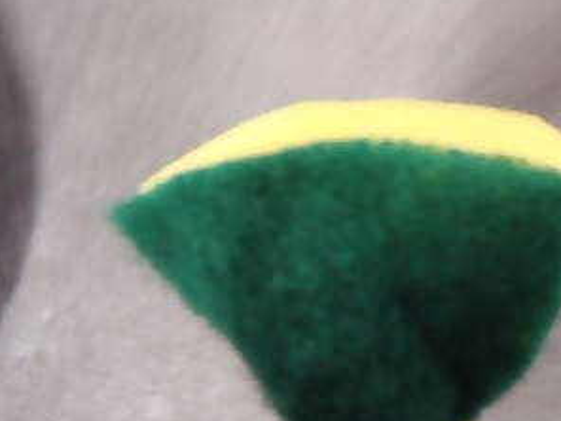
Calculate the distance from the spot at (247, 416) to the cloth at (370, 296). roughly 139 mm
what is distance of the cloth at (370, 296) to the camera roughly 96 mm
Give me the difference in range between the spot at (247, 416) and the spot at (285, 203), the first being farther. roughly 128 mm
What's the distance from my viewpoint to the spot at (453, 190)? roughly 97 mm
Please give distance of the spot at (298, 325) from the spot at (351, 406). roughly 11 mm
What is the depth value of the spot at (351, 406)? roughly 96 mm
